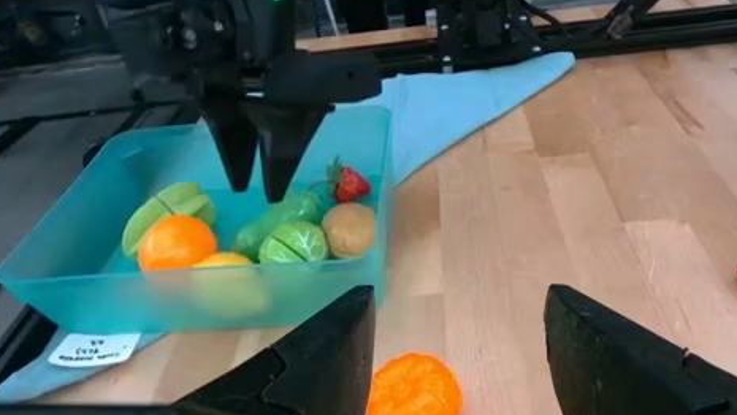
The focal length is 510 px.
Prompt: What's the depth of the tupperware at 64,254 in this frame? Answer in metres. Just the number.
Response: 0.397

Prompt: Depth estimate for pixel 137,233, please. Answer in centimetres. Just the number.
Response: 41.7

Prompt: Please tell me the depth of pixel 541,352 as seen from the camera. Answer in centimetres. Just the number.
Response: 30.1

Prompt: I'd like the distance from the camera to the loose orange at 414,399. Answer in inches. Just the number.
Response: 9.9

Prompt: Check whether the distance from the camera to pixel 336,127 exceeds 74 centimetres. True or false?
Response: False

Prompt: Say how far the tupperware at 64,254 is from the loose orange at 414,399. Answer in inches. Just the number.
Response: 11.5

